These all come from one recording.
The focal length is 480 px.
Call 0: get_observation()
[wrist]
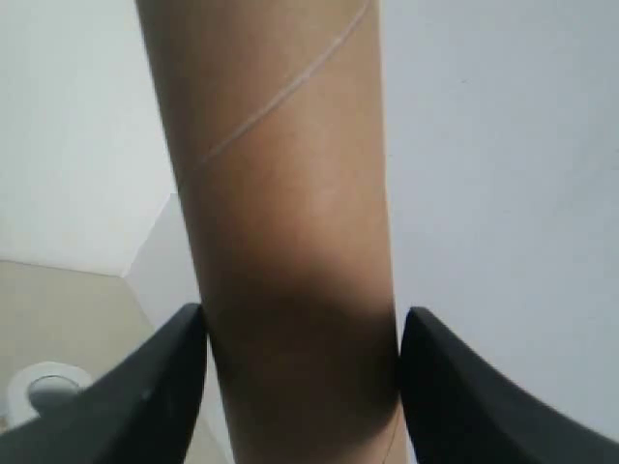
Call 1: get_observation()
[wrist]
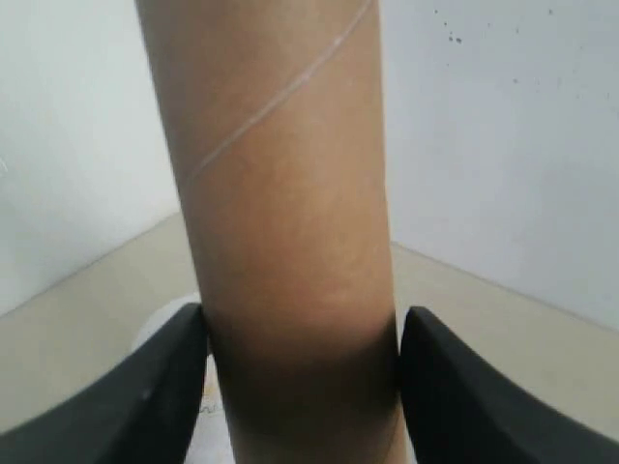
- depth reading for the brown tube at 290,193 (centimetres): 8
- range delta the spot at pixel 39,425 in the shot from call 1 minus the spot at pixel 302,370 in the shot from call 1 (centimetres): -3
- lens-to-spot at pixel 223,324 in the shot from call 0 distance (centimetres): 10
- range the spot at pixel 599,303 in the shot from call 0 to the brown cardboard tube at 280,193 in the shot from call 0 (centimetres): 55
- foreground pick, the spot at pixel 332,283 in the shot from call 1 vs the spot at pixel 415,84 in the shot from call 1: spot at pixel 332,283 in the shot from call 1
